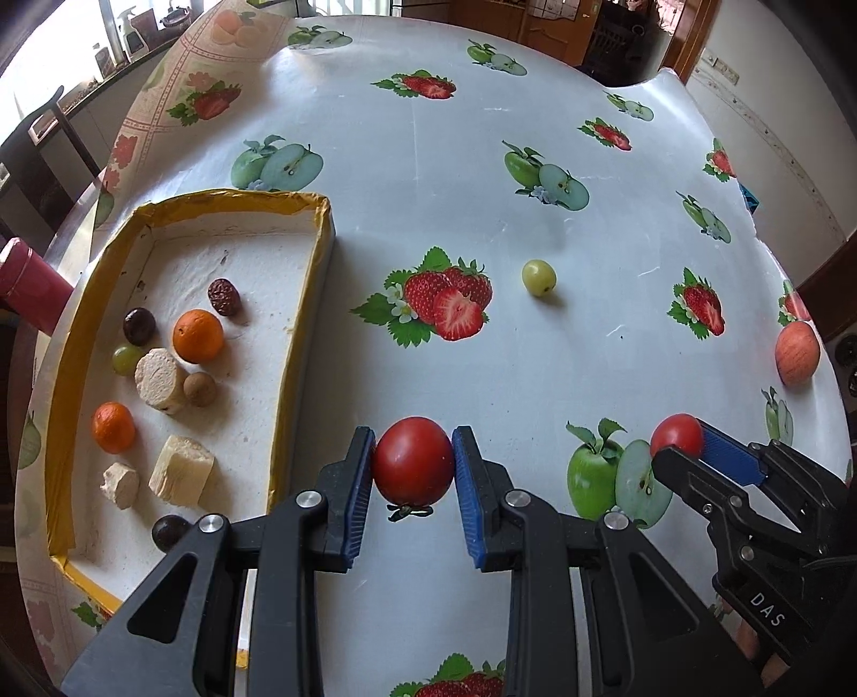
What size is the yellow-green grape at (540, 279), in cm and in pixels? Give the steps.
Real size ≈ 2.7 cm
Edge pixels: (530, 260), (548, 295)
Apparent size = √((548 − 530)² + (295 − 260)²) = 39 px
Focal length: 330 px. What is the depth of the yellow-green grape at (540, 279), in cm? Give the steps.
Depth = focal length × real size ÷ apparent size = 330 × 2.7 ÷ 39 = 22.8 cm
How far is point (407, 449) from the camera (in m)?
0.105
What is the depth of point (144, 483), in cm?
15.3
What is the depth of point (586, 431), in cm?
18.1
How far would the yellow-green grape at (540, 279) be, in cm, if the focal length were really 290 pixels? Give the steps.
Depth = focal length × real size ÷ apparent size = 290 × 2.7 ÷ 39 = 20.1 cm
